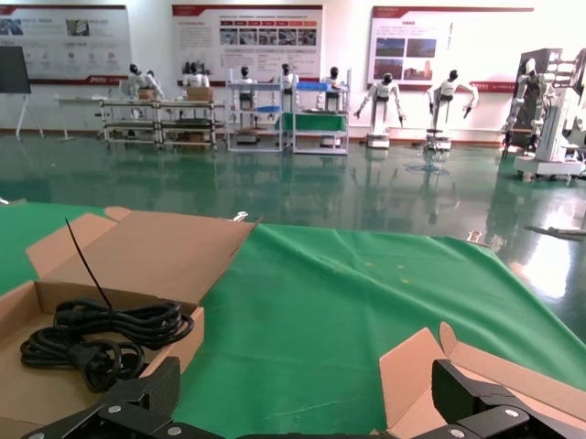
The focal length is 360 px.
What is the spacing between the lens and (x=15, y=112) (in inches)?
210.14

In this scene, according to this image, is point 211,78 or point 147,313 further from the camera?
point 211,78

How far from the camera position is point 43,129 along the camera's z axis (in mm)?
5562

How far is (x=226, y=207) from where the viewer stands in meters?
2.951

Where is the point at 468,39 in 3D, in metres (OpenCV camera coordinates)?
(2.254, -2.361, 4.613)

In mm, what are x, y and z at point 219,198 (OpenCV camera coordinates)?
(-661, -203, 3143)

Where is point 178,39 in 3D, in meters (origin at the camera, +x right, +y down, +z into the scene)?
(-1.681, -2.616, 5.124)

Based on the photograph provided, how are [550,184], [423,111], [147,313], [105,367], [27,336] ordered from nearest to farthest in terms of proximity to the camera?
[105,367] → [147,313] → [27,336] → [550,184] → [423,111]

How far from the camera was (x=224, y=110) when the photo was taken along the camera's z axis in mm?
5054

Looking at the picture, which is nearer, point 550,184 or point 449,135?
point 550,184

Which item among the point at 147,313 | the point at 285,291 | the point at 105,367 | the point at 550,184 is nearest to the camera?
the point at 105,367

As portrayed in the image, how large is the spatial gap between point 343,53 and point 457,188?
8.449ft

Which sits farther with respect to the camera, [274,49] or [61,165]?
[274,49]

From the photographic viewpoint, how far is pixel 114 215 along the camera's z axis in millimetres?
631

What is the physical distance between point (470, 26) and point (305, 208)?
360.8 cm

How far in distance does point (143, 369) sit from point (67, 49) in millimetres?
6361

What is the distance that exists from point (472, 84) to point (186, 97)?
12.575ft

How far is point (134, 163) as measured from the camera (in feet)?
13.855

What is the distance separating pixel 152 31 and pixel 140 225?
5.565 m

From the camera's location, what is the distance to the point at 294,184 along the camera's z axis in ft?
11.780

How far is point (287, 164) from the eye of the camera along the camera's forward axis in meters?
4.328

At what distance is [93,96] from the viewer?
5360 millimetres

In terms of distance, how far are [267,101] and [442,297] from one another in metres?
4.794
